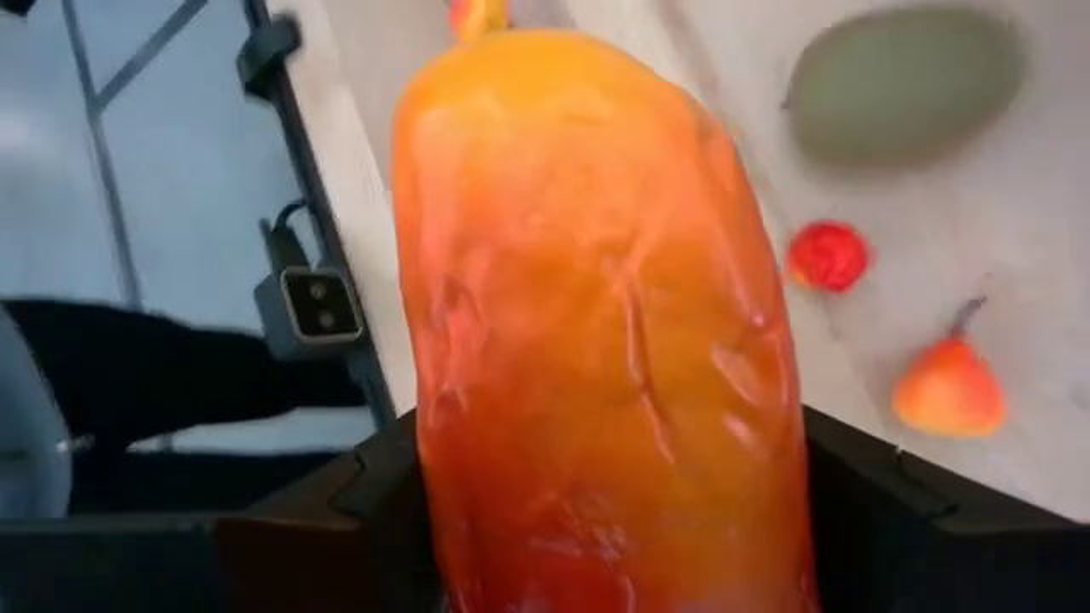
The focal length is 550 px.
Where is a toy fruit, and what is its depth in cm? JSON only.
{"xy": [596, 324], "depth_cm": 6.1}
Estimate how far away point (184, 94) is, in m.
1.778
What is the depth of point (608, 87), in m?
0.065
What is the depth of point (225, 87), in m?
1.688
